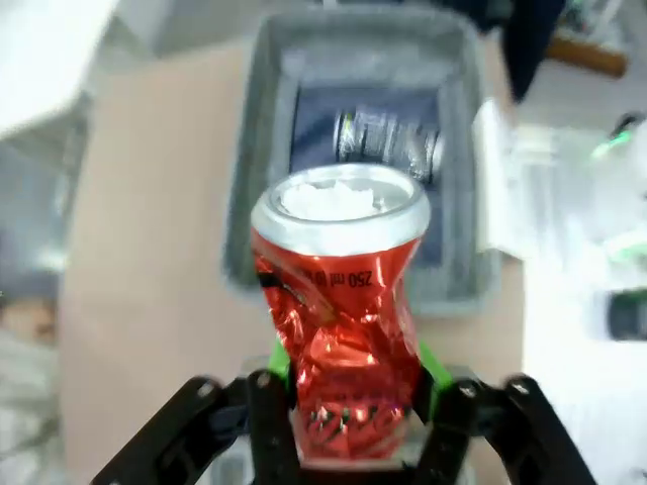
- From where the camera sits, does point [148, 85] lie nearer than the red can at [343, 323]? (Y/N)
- N.
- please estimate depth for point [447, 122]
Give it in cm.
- The distance from the camera to point [447, 122] is 39.0 cm.
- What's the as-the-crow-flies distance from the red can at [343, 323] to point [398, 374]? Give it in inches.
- The red can at [343, 323] and point [398, 374] sit about 1.1 in from each other.
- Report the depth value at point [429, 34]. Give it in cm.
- The distance between the lens and point [429, 34] is 36.6 cm.
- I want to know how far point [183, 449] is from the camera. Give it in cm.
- The depth of point [183, 449] is 8.3 cm.
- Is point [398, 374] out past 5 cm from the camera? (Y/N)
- Y.
